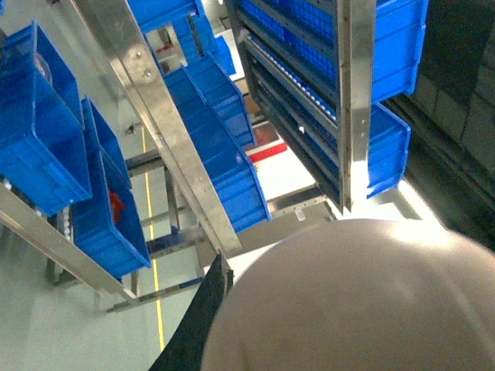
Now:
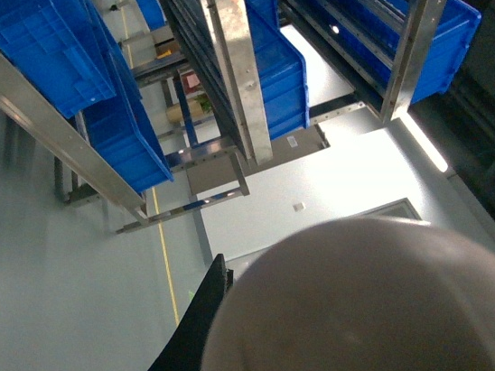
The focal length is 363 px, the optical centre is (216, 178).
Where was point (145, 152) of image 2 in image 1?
[120, 243]
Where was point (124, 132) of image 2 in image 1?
[101, 226]
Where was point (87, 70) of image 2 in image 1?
[64, 180]
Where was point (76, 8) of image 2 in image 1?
[70, 121]
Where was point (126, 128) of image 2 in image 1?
[103, 223]
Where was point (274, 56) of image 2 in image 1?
[228, 163]
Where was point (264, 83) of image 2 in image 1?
[220, 186]
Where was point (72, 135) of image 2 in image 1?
[51, 232]
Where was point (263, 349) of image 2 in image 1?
on the gripper
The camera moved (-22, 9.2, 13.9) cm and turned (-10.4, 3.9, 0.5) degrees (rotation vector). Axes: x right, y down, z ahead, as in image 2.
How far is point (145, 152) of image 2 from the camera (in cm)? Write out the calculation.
Same point in image 1: (120, 243)
Lens distortion: small
Corrected for the turn = (120, 243) rotated by (10.4, -3.9, -0.5) degrees = (95, 178)
Disparity in x = 95 − 145 = -50 px
Pixels from centre = 95 − 216 = -121 px
Depth = (focal length × move right − pixels from centre × move ahead) / disparity = (363 × (-22) − (-121) × 13.9) / (-50) = (-7986 − (-1681.9)) / (-50) = -6304.1 / (-50) = 126.1 cm
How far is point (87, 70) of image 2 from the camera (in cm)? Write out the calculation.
Same point in image 1: (64, 180)
Lens distortion: small
Corrected for the turn = (64, 180) rotated by (10.4, -3.9, -0.5) degrees = (31, 114)
Disparity in x = 31 − 87 = -56 px
Pixels from centre = 31 − 216 = -185 px
Depth = (focal length × move right − pixels from centre × move ahead) / disparity = (363 × (-22) − (-185) × 13.9) / (-56) = (-7986 − (-2571.5)) / (-56) = -5414.5 / (-56) = 96.7 cm
